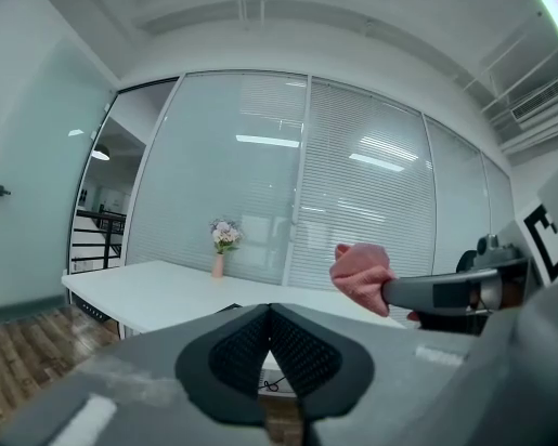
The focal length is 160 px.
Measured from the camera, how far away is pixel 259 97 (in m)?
1.02

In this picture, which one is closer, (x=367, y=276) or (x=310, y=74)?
(x=367, y=276)

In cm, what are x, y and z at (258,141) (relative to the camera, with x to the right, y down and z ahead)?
(-12.6, -52.8, 97.6)

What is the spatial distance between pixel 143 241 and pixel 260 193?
2.770 feet

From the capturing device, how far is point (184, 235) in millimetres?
892

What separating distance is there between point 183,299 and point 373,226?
1039 mm

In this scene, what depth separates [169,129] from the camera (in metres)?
0.96

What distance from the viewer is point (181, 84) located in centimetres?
101.8

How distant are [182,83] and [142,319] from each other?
1.73m

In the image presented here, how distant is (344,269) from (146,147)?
4.757 ft

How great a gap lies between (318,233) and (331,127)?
28.84 inches

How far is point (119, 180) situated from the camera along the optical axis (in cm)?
205.2

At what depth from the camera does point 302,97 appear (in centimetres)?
103.0

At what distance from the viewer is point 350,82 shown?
1.05m

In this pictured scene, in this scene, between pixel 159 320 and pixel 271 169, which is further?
pixel 271 169

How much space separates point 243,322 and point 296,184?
3.023 feet

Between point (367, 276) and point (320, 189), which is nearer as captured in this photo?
point (367, 276)

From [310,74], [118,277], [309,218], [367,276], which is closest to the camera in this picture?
[367,276]

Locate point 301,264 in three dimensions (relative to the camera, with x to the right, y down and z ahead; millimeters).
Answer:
(129, 235, 906)

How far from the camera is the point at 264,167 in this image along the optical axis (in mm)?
958

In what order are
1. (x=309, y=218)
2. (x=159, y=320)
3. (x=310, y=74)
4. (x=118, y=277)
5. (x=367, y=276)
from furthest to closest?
1. (x=310, y=74)
2. (x=309, y=218)
3. (x=118, y=277)
4. (x=159, y=320)
5. (x=367, y=276)

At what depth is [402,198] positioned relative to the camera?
978 millimetres

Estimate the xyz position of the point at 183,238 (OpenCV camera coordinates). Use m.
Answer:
(-0.575, 0.099, 0.890)
